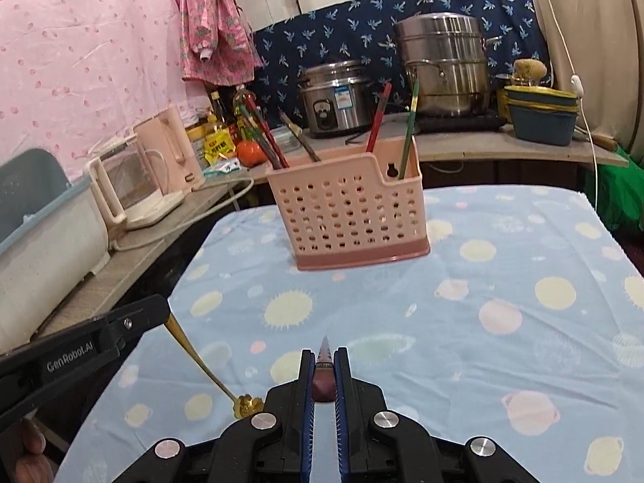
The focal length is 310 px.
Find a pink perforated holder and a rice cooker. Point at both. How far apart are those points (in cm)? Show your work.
Pink perforated holder: pixel (353, 211), depth ~ 36.9 cm
Rice cooker: pixel (335, 101), depth ~ 88.1 cm
Gap in the image plane ~ 49.8 cm
Depth gap = 88.1 - 36.9 = 51.2 cm
Distance = sqrt(gap in the image plane**2 + depth gap**2) = sqrt(49.8**2 + 51.2**2) = 71.4 cm
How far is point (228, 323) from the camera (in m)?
0.384
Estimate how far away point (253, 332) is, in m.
0.359
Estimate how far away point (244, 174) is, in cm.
79.5
